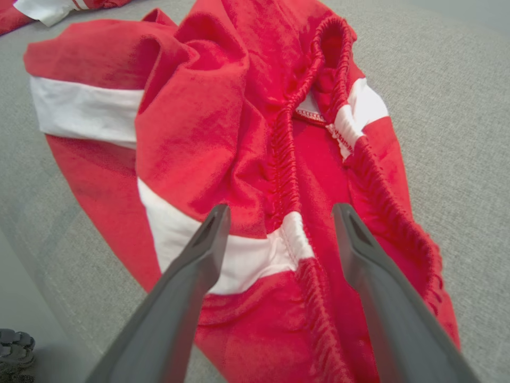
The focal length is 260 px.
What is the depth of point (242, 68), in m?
0.124
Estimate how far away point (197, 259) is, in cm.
7.9
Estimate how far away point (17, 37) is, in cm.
28.5
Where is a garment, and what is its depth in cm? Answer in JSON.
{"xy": [207, 122], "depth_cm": 11.5}
